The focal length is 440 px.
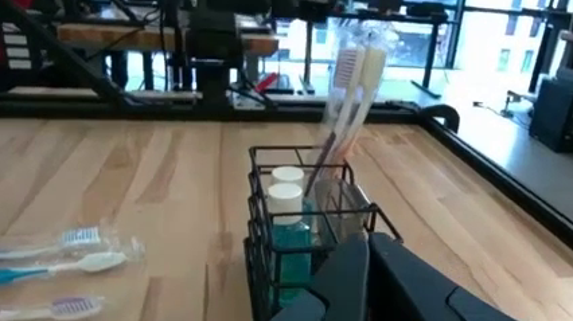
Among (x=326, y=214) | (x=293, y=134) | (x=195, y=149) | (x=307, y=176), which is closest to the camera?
(x=326, y=214)

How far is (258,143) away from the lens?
0.65 m

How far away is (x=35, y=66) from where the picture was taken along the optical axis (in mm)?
1669

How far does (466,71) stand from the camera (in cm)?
471.7

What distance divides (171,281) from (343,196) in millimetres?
158

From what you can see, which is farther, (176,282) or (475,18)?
(475,18)

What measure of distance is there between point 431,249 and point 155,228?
265mm

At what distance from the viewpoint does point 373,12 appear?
3692 mm

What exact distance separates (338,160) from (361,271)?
252 mm

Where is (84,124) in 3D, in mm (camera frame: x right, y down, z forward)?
(-302, -54, 696)

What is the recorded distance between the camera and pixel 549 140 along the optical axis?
9.743 feet

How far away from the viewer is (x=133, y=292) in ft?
1.13

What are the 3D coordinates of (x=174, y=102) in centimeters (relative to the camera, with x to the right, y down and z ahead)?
(-18.2, -9.4, 74.8)

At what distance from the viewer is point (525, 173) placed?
8.510 feet

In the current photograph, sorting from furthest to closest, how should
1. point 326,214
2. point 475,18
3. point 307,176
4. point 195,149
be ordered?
point 475,18 → point 195,149 → point 307,176 → point 326,214

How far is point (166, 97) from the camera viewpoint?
768mm

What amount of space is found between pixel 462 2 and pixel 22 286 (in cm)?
487.1

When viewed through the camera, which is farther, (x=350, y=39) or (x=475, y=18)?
(x=475, y=18)

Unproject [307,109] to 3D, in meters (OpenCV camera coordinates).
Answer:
(0.038, -0.088, 0.765)

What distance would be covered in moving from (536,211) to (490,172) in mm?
104

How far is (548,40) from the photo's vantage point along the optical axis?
359.9 centimetres

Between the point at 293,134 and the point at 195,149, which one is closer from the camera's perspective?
the point at 195,149

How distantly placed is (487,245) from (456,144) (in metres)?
0.27
